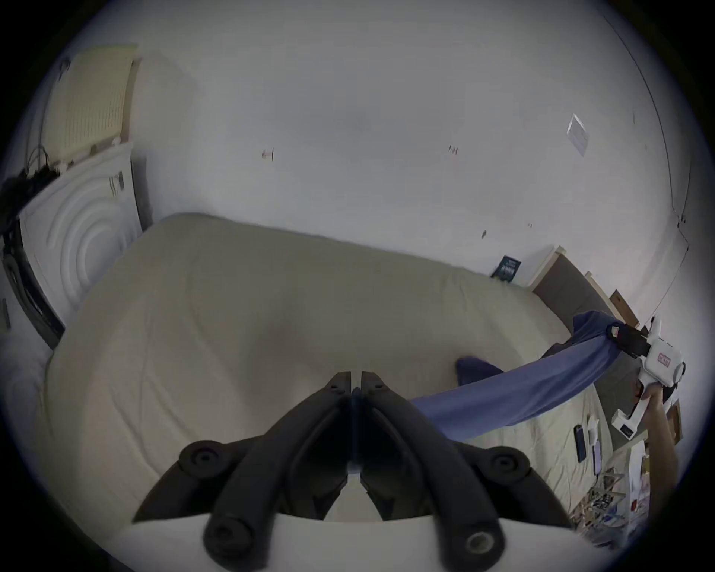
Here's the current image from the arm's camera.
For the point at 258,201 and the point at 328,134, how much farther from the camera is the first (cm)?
The additional distance from the camera to the point at 258,201, beyond the point at 328,134, is 13.0 centimeters.
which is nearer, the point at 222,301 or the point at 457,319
Comparing the point at 222,301 with the point at 457,319, the nearer to the camera is the point at 222,301.
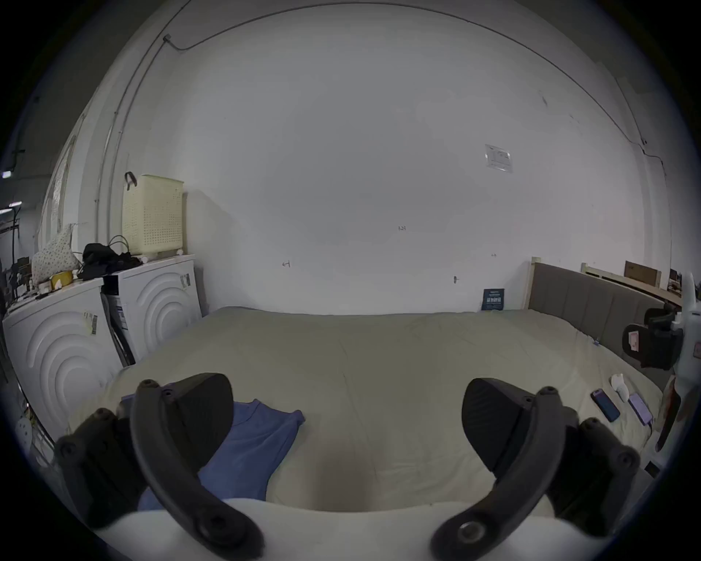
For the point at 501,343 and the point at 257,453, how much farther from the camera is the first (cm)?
The additional distance from the camera to the point at 501,343, beyond the point at 257,453, is 39.9 centimeters.
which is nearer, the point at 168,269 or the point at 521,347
Comparing the point at 168,269 with the point at 521,347, the nearer to the camera is the point at 521,347.
